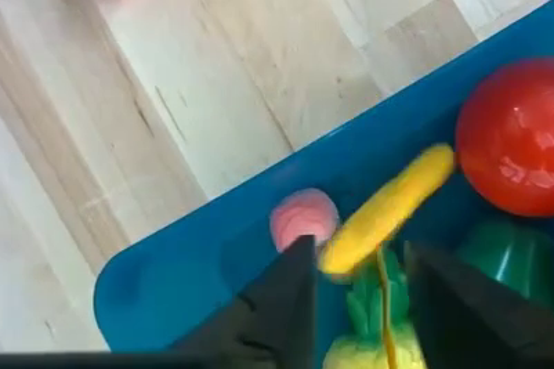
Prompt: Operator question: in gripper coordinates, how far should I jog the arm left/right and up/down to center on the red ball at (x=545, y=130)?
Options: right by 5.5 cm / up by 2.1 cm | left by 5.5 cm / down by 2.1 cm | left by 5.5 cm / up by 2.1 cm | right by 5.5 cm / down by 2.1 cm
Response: right by 5.5 cm / up by 2.1 cm

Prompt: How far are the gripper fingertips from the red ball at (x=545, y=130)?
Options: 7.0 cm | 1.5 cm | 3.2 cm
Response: 7.0 cm

